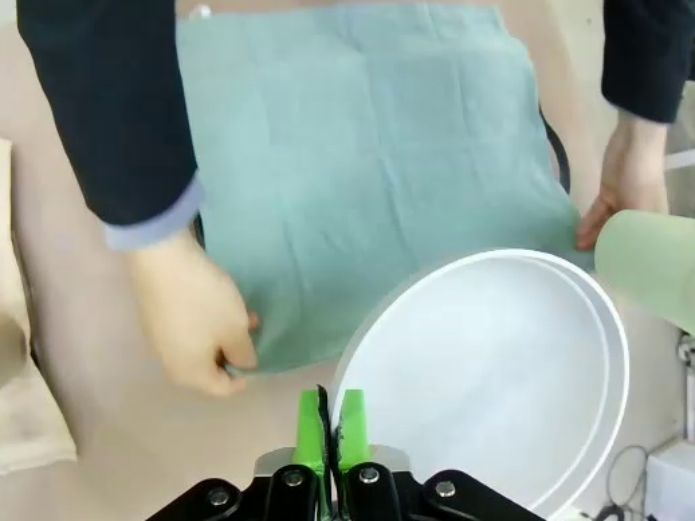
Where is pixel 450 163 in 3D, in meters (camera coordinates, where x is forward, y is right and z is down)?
(0.522, 0.112, -0.108)

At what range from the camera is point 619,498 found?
1.711m

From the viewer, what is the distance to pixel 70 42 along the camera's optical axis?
21.9 cm

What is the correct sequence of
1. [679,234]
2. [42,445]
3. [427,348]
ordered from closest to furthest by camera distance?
[427,348] < [679,234] < [42,445]

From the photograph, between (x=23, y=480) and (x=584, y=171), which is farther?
(x=584, y=171)

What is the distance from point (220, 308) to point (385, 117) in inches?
10.86

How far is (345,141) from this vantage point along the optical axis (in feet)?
1.622

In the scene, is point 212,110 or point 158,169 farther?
point 212,110

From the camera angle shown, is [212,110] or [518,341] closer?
[518,341]

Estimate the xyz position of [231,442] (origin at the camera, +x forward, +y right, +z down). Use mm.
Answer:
(461, -119, 183)

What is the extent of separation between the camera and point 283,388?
1.564 feet

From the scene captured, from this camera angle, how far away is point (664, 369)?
1.791 meters

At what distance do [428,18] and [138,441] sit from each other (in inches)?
22.28

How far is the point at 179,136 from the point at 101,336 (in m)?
0.247

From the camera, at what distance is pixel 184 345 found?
0.351 m

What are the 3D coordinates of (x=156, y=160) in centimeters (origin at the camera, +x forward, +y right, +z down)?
(28.0, -11.7, -6.2)

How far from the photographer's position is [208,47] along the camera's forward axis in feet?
1.514

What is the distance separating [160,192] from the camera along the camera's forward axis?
29.1 centimetres

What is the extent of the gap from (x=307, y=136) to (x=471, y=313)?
0.362m

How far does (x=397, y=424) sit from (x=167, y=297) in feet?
0.724

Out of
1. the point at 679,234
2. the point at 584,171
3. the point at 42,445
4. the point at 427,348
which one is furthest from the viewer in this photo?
the point at 584,171

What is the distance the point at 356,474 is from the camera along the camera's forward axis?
10.3 centimetres

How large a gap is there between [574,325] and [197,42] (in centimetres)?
45.4
